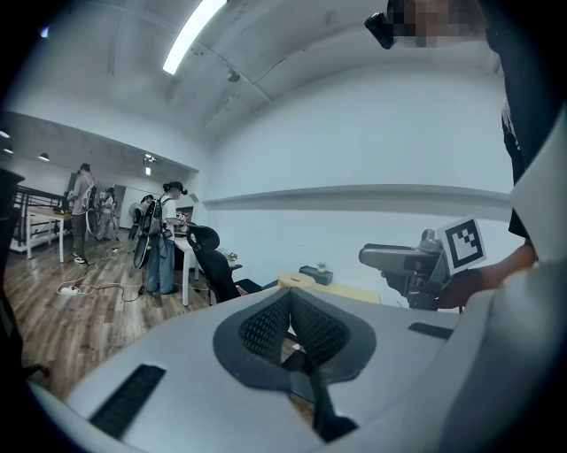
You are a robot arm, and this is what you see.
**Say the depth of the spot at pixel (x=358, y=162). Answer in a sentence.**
It's roughly 0.84 m from the lens.

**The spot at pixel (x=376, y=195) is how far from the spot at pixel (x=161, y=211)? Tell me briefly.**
~2.17 m

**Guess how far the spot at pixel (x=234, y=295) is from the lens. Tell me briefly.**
Close to 0.80 m.

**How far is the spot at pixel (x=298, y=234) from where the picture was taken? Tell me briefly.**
Estimated at 1.23 m.

